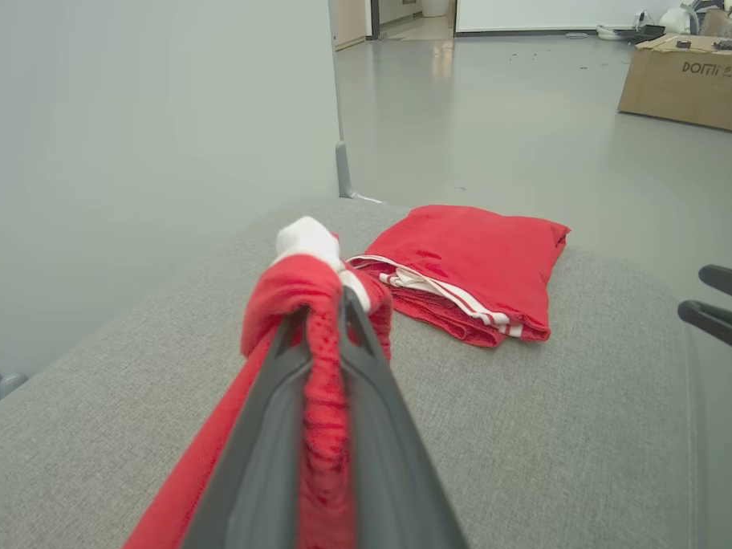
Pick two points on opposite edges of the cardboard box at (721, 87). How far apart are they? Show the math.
Real size ≈ 32.5 cm
Endpoints: (718, 129), (726, 38)
Apparent size = √((726 - 718)² + (129 - 38)²) = 91 px
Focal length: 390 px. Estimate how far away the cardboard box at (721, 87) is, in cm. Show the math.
Distance from the camera = focal length × real size / apparent size = 390 × 32.5 / 91 = 139.3 cm
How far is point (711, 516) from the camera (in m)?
0.227
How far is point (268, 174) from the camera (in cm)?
95.9
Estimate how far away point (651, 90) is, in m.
1.553
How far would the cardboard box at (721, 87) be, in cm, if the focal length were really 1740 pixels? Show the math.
Distance from the camera = focal length × real size / apparent size = 1740 × 32.5 / 91 = 621.4 cm
